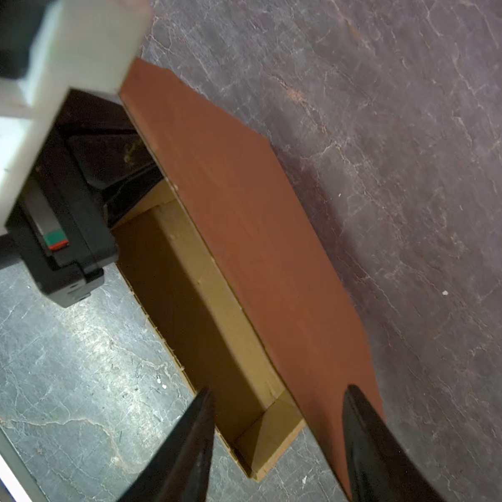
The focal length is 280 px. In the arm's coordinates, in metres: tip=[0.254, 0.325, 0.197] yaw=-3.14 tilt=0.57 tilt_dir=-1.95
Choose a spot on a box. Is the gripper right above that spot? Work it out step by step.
Box: pixel (225, 265)
Spot straight below the gripper: (227, 310)
Offset right in the picture ≈ -0.016 m
Offset up in the picture ≈ 0.043 m
Picture right, in the arm's axes = (cos(yaw), sin(yaw)) = (cos(-3.14), sin(-3.14)) = (-1.000, -0.002)
Picture up, in the arm's axes = (-sin(yaw), cos(yaw)) = (0.002, -1.000)
Move = offset right * picture right + offset up * picture up = -0.016 * (-1.000, -0.002) + 0.043 * (0.002, -1.000) = (0.016, -0.043) m
Target = tip + move = (0.254, 0.325) + (0.016, -0.043) = (0.270, 0.282) m
Length of the move = sqrt(0.016^2 + (-0.043)^2) = 0.046 m
Lined up (within 0.02 m)? 0.046 >= 0.02, so no
